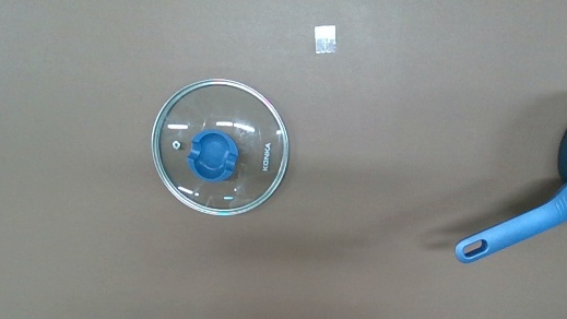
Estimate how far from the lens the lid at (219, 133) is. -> around 48.2 cm
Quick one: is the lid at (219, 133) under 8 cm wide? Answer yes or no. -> no
